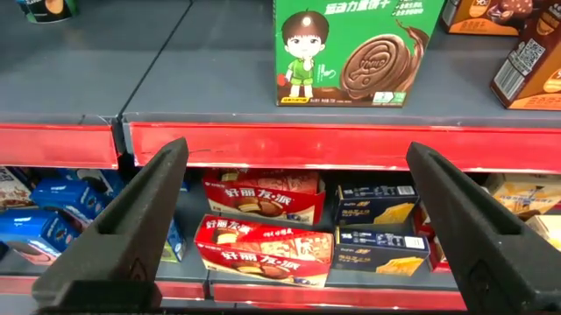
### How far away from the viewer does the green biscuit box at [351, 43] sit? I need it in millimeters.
207 mm

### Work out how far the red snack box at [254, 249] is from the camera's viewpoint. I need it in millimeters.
477 mm

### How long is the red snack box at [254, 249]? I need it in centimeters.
23.2 cm

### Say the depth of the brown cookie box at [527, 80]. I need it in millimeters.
218 mm

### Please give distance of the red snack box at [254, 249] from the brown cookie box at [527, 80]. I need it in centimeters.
41.0 cm

